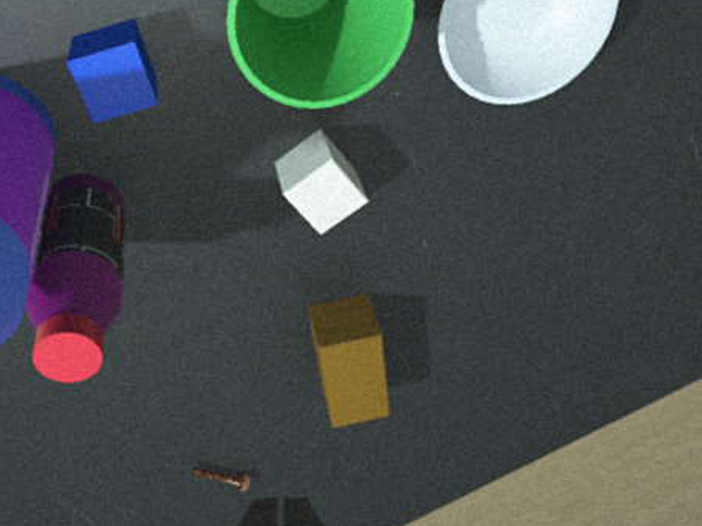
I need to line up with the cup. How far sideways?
About 2.1 centimetres to the right, I think.

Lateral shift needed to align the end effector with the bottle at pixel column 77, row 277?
Around 9.1 centimetres to the left.

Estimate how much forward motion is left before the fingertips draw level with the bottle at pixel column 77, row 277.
About 22.9 centimetres along the axis.

